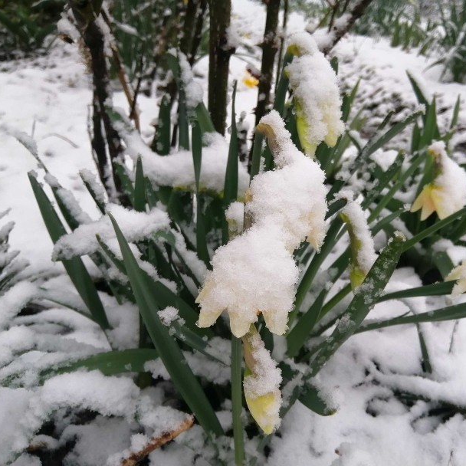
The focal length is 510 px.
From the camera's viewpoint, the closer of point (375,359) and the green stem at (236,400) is the green stem at (236,400).
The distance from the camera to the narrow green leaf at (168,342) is 37.4 centimeters.
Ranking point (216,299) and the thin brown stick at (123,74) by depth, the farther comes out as the thin brown stick at (123,74).
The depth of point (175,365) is 38.2 centimeters.
